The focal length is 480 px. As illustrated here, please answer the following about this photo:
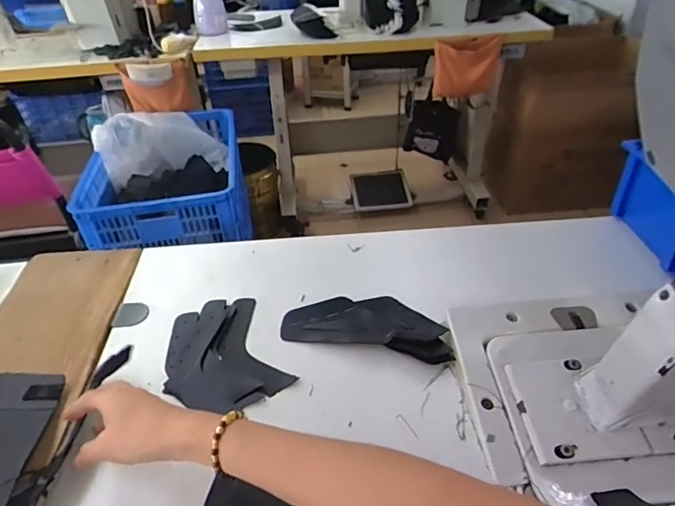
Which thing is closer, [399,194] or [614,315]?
[614,315]

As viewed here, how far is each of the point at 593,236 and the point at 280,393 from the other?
61.8 centimetres

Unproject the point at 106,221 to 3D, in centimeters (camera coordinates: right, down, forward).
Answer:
(-63.8, -8.7, 131.8)

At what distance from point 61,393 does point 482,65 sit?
183.2 centimetres

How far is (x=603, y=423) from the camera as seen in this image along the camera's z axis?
0.458m

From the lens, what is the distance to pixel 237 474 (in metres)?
0.347

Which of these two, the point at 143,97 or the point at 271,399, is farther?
the point at 143,97

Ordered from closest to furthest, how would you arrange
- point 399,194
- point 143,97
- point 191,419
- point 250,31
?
point 191,419
point 143,97
point 250,31
point 399,194

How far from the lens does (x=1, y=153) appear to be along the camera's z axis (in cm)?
121.2

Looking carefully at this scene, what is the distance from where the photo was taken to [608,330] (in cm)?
56.3

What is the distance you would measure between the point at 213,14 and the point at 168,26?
0.800 ft

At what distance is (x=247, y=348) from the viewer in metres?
0.578

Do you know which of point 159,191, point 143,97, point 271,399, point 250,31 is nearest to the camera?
point 271,399

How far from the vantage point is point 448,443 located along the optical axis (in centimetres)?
47.5

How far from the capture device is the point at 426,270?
1.119 m

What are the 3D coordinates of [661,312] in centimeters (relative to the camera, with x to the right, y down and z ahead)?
(27.0, 5.0, 39.8)

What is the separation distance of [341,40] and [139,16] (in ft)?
2.679

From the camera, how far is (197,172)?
1.676 m

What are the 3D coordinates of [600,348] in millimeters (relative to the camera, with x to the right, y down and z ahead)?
(290, 106, 527)

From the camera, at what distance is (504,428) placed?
18.79 inches

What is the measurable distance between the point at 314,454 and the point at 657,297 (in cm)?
30.3

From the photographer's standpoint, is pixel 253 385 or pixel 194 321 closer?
pixel 253 385

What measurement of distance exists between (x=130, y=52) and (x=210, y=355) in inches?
65.05
